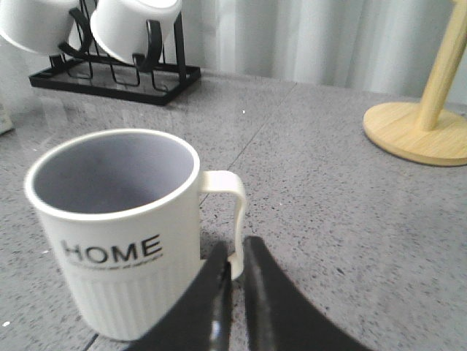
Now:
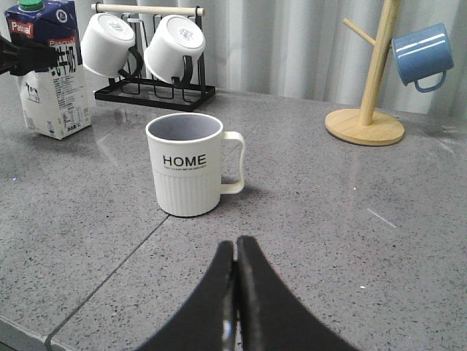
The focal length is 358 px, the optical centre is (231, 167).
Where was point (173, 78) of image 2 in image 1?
[134, 56]
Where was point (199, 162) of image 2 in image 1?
[146, 252]
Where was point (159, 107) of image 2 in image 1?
[121, 98]
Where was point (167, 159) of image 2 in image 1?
[72, 249]
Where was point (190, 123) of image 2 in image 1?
[138, 151]
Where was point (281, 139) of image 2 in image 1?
[298, 152]
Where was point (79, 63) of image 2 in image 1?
out of view
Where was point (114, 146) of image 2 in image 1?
hidden
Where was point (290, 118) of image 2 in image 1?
[308, 116]
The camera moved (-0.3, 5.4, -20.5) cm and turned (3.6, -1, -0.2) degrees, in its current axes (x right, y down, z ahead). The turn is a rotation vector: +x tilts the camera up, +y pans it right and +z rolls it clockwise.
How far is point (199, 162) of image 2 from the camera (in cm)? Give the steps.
Same point in image 1: (146, 252)
Lens distortion: small
Without the rotation = (146, 252) rotated by (-3.6, 1, 0.2) degrees = (151, 275)
Disparity in y = 275 − 162 = 113 px
Pixels from centre = 275 − 167 = 108 px
Depth = (focal length × move down − pixels from centre × move ahead) ÷ disparity = (358 × 5.4 − 108 × (-20.5)) ÷ 113 = (1933.2 − (-2214)) ÷ 113 = 4147.2 ÷ 113 = 36.7 cm
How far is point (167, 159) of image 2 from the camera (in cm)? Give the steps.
Same point in image 1: (72, 249)
Lens distortion: small
Without the rotation = (72, 249) rotated by (-3.6, 1, 0.2) degrees = (77, 272)
Disparity in y = 272 − 159 = 113 px
Pixels from centre = 272 − 167 = 105 px
Depth = (focal length × move down − pixels from centre × move ahead) ÷ disparity = (358 × 5.4 − 105 × (-20.5)) ÷ 113 = (1933.2 − (-2152.5)) ÷ 113 = 4085.7 ÷ 113 = 36.2 cm
